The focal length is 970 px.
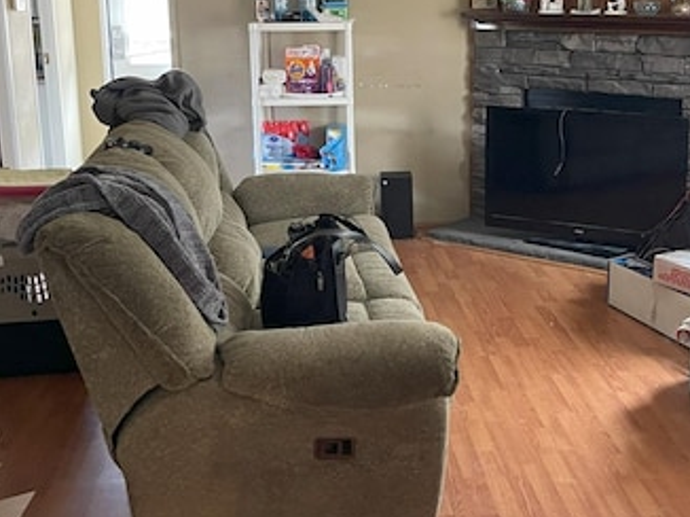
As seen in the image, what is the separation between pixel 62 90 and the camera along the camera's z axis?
20.8 ft

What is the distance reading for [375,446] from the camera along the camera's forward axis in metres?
2.63

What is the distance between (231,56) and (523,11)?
1684mm

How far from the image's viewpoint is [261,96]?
17.2ft

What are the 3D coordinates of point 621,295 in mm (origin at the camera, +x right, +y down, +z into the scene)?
(1280, 171, 4441)

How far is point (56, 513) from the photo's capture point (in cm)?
295

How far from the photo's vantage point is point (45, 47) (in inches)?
242

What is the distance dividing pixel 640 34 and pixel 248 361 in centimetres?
376

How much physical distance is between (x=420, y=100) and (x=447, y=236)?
83 cm

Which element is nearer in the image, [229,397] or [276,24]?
[229,397]

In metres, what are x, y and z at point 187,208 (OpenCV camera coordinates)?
(-0.47, -0.15, 2.93)

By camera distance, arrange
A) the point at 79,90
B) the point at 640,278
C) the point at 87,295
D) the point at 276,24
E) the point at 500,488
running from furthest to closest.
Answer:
the point at 79,90 > the point at 276,24 > the point at 640,278 > the point at 500,488 > the point at 87,295

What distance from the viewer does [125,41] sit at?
7037 millimetres

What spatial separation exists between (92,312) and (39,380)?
1.58 meters

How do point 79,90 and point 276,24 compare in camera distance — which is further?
point 79,90

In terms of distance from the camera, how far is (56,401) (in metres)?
3.68

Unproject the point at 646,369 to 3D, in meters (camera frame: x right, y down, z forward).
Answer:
(1.20, 0.44, 3.83)

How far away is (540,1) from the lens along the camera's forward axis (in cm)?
546

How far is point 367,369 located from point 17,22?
3871 mm

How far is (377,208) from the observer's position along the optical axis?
5.65 metres

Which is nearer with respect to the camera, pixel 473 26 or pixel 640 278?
pixel 640 278

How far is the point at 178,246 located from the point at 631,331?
7.95 feet

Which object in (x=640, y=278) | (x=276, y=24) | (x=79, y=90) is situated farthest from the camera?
(x=79, y=90)
